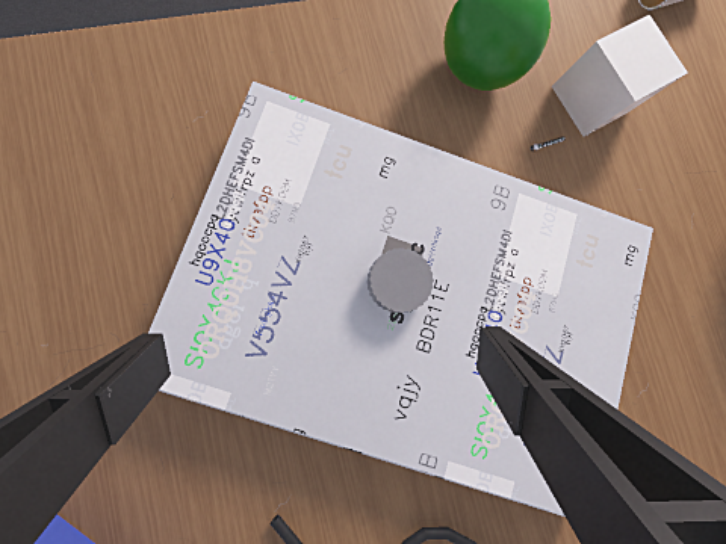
(1) what is distance of the cube near (617, 74) to the camera
Report lengths in centimetres. Answer in a sentence.
Solution: The distance between the camera and the cube near (617, 74) comes out to 20.6 centimeters.
(2) When you look at this photo, can you tell me which of the two, the bolt near (545, 144) or the book near (356, 363), is positioned farther away from the camera that took it? Answer in a sentence.
Solution: Given the bolt near (545, 144) and the book near (356, 363), the farther one from the lens is the bolt.
(3) Please tell me the depth of the cap near (400, 280) as seen from the camera. Report lengths in centimetres. Answer in a sentence.
Solution: The image puts the cap near (400, 280) at a depth of 18.2 centimeters.
(4) Give me the range from the camera to the ball near (495, 40). Report lengths in centimetres. Answer in a sentence.
Solution: From the lens, the ball near (495, 40) is about 19.0 centimeters away.
(5) What's the distance to point (67, 166) from the camera position? Report lengths in centimetres. Answer in a sentence.
Solution: Along the camera's viewing axis, point (67, 166) is 19.9 centimeters out.
